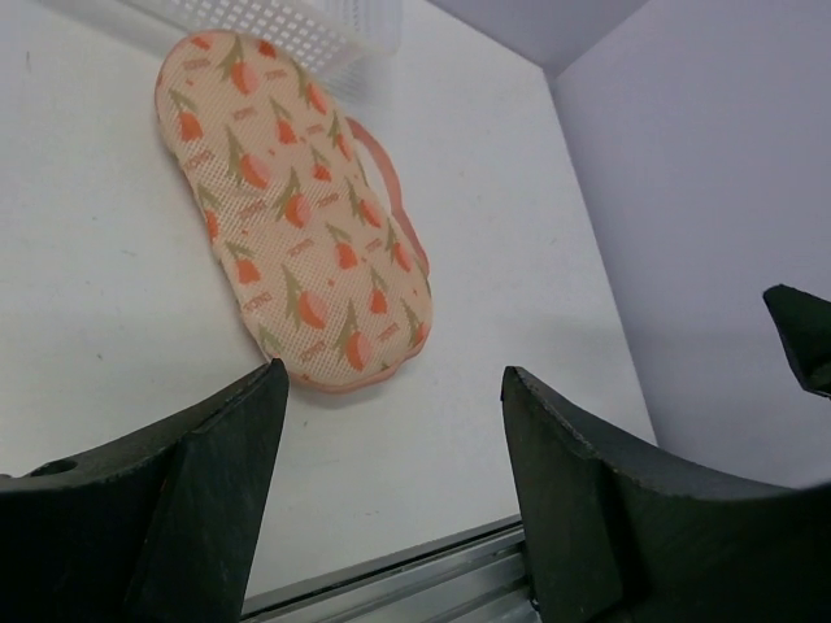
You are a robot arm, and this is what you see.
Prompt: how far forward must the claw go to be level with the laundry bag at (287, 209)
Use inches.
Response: 9.2 inches more.

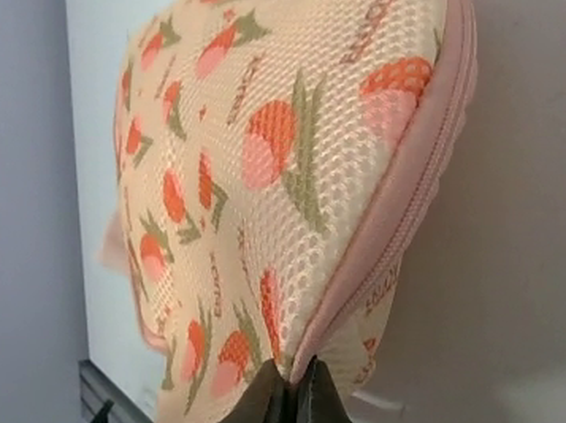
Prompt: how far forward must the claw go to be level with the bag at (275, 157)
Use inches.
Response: 2.0 inches more.

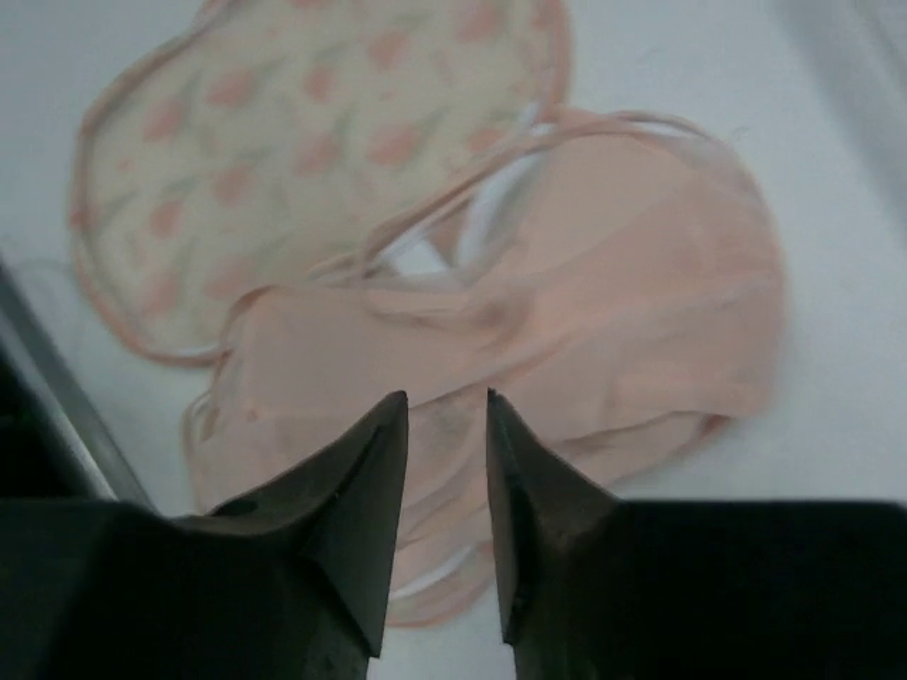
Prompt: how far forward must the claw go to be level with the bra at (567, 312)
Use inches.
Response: 4.5 inches more.

